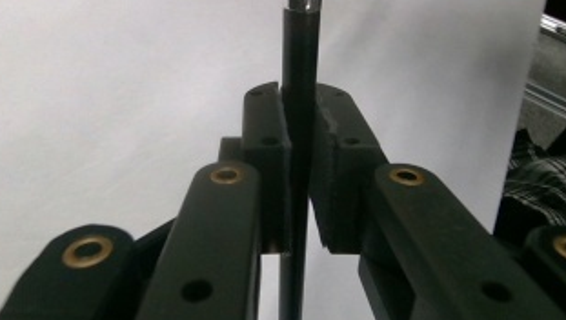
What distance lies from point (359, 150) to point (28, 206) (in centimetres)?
16.1

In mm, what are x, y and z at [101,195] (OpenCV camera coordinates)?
(-86, 17, 184)

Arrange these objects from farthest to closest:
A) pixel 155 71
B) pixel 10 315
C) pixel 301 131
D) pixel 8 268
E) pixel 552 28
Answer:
1. pixel 552 28
2. pixel 155 71
3. pixel 8 268
4. pixel 301 131
5. pixel 10 315

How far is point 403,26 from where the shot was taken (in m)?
0.290

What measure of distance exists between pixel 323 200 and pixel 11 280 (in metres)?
0.142

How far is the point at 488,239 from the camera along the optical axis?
65 millimetres

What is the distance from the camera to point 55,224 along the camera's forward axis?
0.567 feet

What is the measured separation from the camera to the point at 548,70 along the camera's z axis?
1.454 m

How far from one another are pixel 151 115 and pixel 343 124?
0.475 ft

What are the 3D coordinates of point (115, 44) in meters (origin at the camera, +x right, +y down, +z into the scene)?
(-0.101, -0.069, 0.233)

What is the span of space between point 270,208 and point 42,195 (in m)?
0.141

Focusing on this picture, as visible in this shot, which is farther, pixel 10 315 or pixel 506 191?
pixel 506 191

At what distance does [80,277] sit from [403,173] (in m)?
0.062

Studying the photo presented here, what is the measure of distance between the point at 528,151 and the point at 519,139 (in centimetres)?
1.6

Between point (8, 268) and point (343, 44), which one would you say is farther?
point (343, 44)

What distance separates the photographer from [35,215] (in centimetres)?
17.3

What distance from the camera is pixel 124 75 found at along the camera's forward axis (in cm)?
22.2

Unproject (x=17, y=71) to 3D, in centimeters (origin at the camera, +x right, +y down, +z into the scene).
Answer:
(-14.6, -4.8, 21.0)

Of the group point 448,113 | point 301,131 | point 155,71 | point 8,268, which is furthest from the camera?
point 448,113

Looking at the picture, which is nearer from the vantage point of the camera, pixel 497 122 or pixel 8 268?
pixel 8 268

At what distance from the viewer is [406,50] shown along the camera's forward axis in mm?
277

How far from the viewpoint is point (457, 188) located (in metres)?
0.223

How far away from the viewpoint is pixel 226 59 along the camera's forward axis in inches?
9.53
